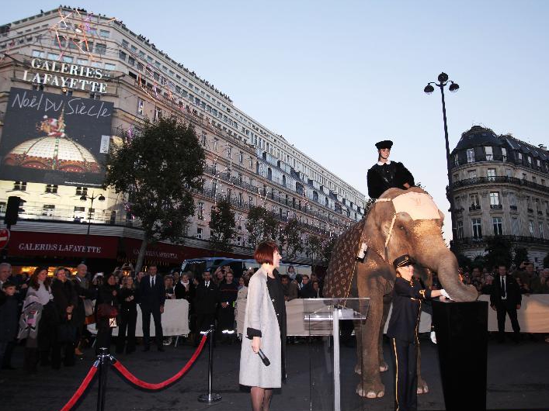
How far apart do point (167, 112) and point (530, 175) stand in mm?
48900

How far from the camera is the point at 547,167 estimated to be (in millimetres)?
58445

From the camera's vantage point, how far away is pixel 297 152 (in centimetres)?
6634

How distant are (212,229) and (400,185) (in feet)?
103

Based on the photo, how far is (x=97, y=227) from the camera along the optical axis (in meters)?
27.7

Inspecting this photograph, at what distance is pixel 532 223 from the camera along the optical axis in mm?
52300

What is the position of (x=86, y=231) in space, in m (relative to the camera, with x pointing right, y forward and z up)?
(-12.92, 27.21, -1.79)

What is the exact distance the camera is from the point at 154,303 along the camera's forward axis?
32.7 feet

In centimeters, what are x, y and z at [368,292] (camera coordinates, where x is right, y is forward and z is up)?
(115, 484, -107)

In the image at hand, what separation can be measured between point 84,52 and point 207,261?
21774 mm

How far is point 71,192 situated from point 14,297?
24462 millimetres

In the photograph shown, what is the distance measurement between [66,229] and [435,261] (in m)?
27.6

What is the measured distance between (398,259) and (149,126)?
82.5ft

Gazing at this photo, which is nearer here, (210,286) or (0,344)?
(0,344)

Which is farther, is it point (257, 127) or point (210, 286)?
point (257, 127)

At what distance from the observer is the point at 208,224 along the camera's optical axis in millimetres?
36469

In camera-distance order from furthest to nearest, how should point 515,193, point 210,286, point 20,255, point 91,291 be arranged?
point 515,193, point 20,255, point 210,286, point 91,291

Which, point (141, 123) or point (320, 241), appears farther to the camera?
point (320, 241)

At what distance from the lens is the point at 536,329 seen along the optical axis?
34.2 feet

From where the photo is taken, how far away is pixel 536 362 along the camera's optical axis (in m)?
7.68

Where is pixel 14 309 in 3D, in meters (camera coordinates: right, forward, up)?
(-4.59, 6.98, -1.83)

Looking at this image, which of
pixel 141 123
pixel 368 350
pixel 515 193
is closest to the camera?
pixel 368 350

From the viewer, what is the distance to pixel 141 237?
1160 inches
